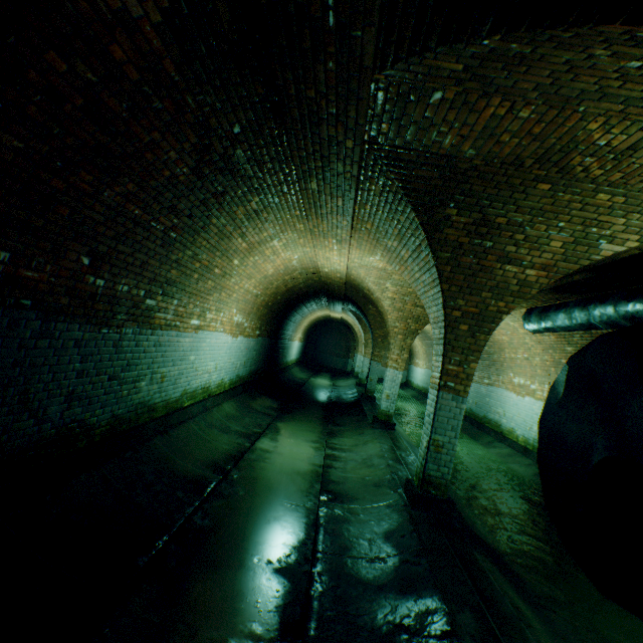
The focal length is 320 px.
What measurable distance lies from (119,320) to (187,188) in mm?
1934

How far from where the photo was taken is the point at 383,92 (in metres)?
2.77

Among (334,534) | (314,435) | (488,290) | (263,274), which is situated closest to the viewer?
(334,534)

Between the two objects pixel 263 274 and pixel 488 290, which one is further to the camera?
pixel 263 274

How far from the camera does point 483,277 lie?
462 centimetres

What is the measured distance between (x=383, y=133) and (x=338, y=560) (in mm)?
4833

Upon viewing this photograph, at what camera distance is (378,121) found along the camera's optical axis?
3113mm

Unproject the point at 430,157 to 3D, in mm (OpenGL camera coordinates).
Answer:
(1175, 1770, -3465)

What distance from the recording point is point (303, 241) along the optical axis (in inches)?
289

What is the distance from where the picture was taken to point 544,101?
2.51 metres

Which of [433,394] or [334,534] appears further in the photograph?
[433,394]

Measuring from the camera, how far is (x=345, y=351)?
3016cm

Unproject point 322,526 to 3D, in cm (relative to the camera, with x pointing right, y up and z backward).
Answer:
(1, -288, -450)

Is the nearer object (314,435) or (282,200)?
(282,200)

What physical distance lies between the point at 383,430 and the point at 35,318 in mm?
8568

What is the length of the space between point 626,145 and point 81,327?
18.5 feet

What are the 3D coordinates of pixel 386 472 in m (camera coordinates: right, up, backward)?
(1.26, -2.94, -6.25)

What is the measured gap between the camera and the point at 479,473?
8977 millimetres

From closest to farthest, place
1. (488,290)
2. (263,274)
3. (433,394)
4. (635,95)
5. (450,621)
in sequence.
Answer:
1. (635,95)
2. (450,621)
3. (488,290)
4. (433,394)
5. (263,274)

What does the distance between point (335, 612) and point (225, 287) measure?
19.3 feet

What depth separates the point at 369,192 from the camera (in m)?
4.46

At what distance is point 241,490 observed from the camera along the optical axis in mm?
5270

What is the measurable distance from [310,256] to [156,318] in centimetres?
455
